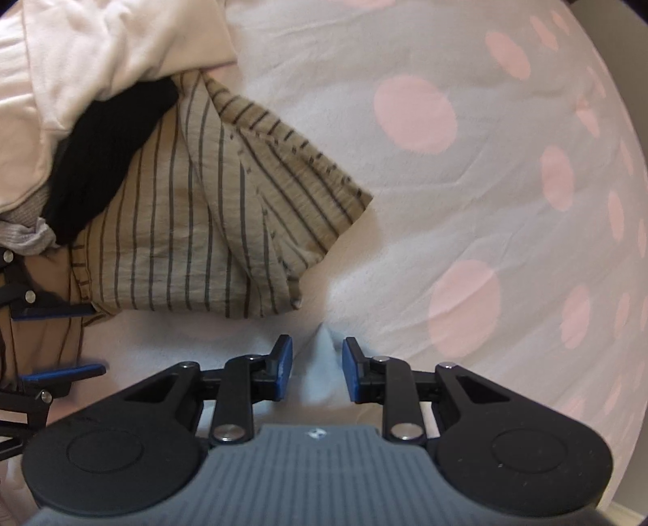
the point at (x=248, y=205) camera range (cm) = 15
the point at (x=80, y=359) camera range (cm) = 15
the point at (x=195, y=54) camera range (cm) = 15
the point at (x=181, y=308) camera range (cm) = 15
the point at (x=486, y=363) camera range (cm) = 21
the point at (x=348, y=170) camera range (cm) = 19
